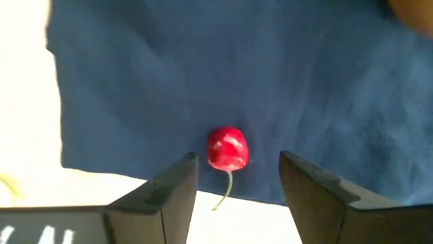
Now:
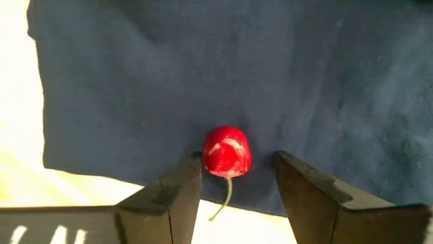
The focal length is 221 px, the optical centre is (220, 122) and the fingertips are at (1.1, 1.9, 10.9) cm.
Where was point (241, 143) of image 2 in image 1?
[239, 140]
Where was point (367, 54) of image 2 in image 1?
[347, 60]
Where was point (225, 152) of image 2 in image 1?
[226, 148]
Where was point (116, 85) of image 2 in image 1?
[125, 90]
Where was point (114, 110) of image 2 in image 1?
[123, 112]
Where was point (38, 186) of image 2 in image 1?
[57, 184]
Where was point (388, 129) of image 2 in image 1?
[366, 125]
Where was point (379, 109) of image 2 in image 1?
[359, 108]
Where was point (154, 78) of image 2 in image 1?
[159, 83]
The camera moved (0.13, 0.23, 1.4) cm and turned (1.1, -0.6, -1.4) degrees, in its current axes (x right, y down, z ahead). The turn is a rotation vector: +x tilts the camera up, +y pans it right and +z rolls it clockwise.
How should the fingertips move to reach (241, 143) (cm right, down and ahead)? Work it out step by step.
In image 1: (239, 140)
Lens distortion: small
With the camera's turn undone = (239, 140) rotated by (-1.1, 0.6, 1.4) degrees = (241, 145)
Disparity in y = 145 - 143 = 2 px, too small to triangulate
Estimated depth ≈ 10.1 cm
Right of the camera = (x - centre x) × depth / focal length = (241 - 220) × 10.1 / 221 = 1.0 cm
Down from the camera = (y - centre y) × depth / focal length = (143 - 122) × 10.1 / 221 = 1.0 cm
Offset = (right, down, depth) - fingertips = (1.0, 1.0, 10.1) - (1.1, 1.9, 10.9) = (-0.1, -0.9, -0.8) cm
Would the fingertips close on that exact spot? maybe
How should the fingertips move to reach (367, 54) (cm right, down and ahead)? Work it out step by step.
In image 1: (347, 60)
Lens distortion: small
With the camera's turn undone = (347, 60) rotated by (-1.1, 0.6, 1.4) degrees = (351, 67)
Disparity in x = 351 - 367 = -16 px
Pixels from centre = 351 - 220 = 131 px
Depth = (focal length × move right - pixels from centre × move ahead) / disparity = (221 × 0.13 - 131 × 1.4) / (-16) = (28.73 - 183.4) / (-16) = -154.67 / (-16) = 9.7 cm
Right of the camera = (x - centre x) × depth / focal length = (367 - 220) × 9.7 / 221 = 6.5 cm
Down from the camera = (y - centre y) × depth / focal length = (54 - 122) × 9.7 / 221 = -3.0 cm
Offset = (right, down, depth) - fingertips = (6.5, -3.0, 9.7) - (1.1, 1.9, 10.9) = (5.4, -4.9, -1.2) cm
Would the fingertips close on that exact spot? no
